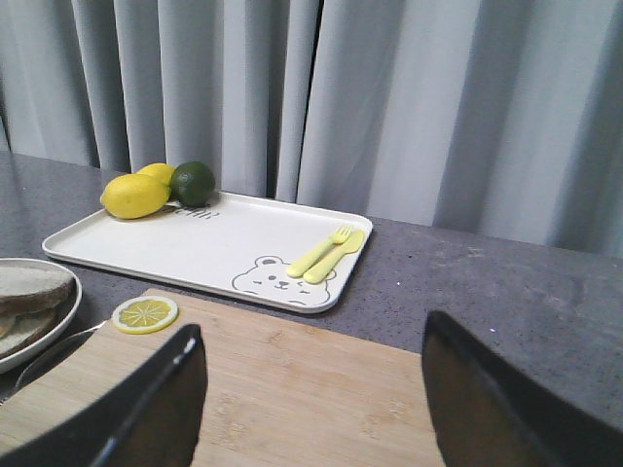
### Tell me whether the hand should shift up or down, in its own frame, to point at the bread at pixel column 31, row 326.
It's down in the gripper's frame.

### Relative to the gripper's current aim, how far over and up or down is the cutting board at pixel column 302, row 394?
Shift it 0.010 m left and 0.188 m down.

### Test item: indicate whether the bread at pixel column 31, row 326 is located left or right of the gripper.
Left, that's it.

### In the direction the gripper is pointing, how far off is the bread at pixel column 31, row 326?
Still 0.270 m.

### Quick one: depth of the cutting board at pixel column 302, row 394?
Close to 0.377 m.

